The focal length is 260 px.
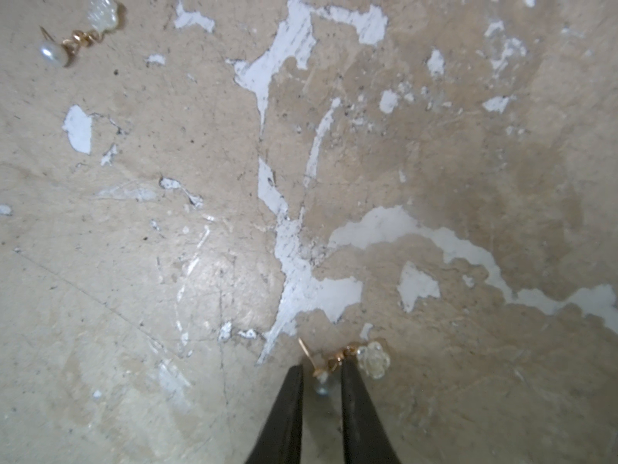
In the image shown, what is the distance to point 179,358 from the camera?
0.10m

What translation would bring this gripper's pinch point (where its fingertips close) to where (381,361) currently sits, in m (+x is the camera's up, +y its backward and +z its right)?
(0.005, -0.001, 0.023)

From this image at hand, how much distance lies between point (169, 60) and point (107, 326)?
99 millimetres

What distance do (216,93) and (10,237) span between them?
0.10 metres

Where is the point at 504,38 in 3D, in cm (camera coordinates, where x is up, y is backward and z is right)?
(6.6, -9.2, 7.2)

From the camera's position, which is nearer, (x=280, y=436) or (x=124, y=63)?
(x=280, y=436)

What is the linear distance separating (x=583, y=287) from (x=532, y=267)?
19mm

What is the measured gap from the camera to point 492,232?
0.09 metres

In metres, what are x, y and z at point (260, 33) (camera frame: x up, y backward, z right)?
(0.070, -0.099, -0.018)

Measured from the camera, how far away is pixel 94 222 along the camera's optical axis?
10.4 centimetres

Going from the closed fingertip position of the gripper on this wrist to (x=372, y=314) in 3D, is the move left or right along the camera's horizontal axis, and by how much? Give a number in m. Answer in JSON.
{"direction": "right", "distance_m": 0.019}

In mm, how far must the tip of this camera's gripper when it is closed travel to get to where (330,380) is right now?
5

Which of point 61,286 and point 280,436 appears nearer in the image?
point 280,436

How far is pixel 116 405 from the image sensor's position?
10.4cm

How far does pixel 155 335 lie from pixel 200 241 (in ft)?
0.13

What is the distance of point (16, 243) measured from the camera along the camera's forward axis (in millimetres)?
107

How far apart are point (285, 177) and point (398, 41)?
0.06 m

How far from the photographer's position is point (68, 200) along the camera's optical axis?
105mm

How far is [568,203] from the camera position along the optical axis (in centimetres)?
9.1

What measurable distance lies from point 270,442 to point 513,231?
3.96 inches

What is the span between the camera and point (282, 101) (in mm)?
98

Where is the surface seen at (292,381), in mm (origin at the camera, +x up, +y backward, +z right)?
(-44, -83, -5)

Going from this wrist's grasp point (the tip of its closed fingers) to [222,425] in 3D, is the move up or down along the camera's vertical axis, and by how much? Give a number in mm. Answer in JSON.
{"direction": "down", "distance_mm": 19}

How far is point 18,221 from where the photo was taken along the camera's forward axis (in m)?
0.11
